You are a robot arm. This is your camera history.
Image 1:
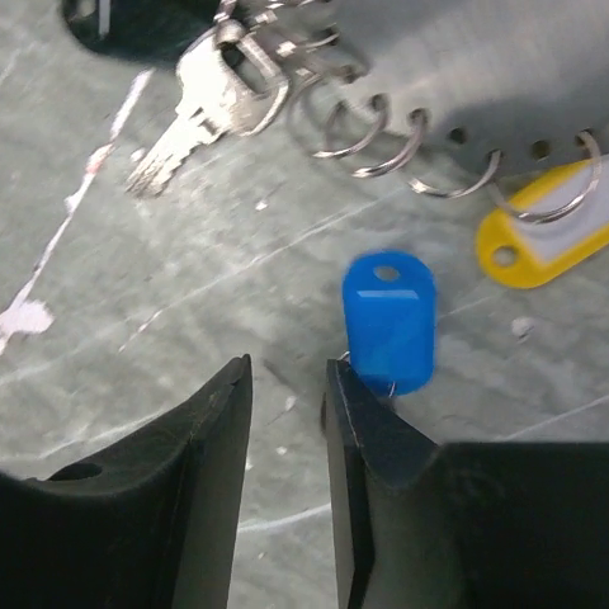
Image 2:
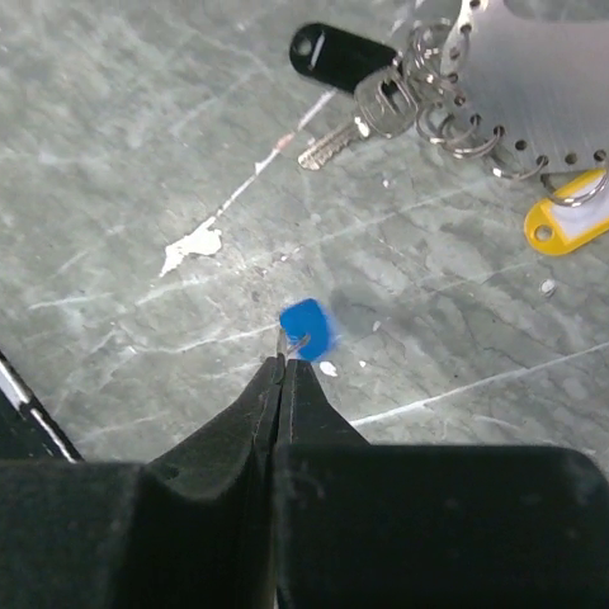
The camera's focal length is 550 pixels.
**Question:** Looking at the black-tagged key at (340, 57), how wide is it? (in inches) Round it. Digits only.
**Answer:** 1

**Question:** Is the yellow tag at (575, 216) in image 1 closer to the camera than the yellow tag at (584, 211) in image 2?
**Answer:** Yes.

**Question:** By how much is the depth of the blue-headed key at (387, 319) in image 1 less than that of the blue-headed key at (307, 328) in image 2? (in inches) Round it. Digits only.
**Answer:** 4

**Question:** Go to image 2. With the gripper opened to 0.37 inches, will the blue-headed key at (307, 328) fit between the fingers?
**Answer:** No.

